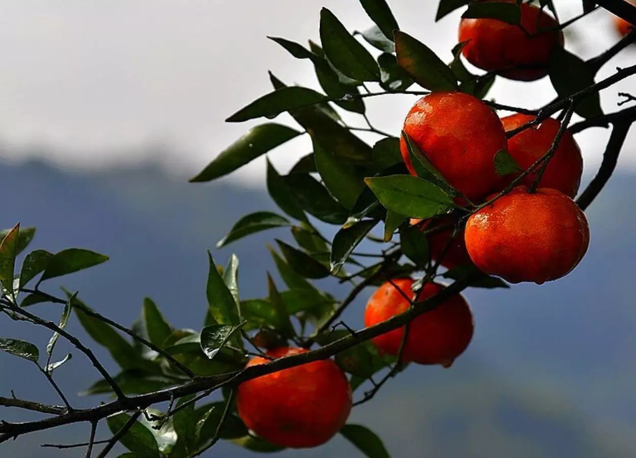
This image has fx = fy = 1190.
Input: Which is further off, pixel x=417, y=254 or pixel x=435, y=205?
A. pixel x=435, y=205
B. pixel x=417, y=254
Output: B
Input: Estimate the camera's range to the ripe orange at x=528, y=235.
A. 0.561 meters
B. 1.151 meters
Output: A
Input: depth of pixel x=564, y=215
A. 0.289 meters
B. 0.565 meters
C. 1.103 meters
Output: B
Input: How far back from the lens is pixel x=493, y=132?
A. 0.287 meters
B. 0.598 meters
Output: B
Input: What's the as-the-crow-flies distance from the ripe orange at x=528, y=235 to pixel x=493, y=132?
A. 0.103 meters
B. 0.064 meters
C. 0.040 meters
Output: B
